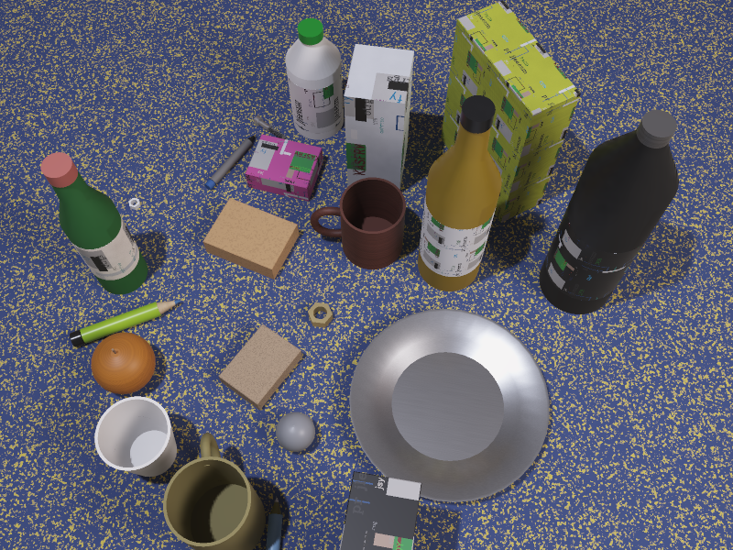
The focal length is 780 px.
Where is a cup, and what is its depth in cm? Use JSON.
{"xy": [136, 437], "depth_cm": 86.6}
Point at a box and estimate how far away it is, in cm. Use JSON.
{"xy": [260, 367], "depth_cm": 88.4}
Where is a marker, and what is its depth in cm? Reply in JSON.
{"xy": [229, 162], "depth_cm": 102.4}
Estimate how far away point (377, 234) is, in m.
0.887
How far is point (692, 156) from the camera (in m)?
1.040
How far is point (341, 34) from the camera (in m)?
1.138
